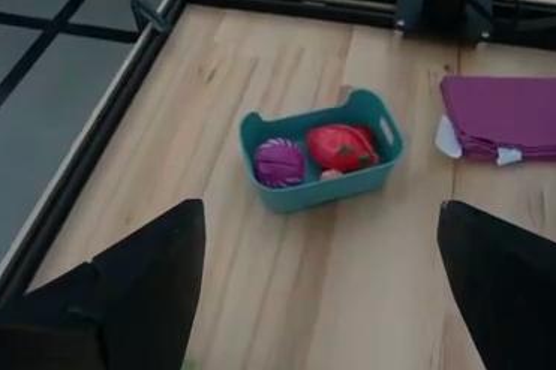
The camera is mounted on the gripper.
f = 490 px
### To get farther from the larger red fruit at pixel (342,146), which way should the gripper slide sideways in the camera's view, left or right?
Left.

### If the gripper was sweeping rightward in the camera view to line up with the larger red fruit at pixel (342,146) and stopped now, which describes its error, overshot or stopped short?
Stopped short.

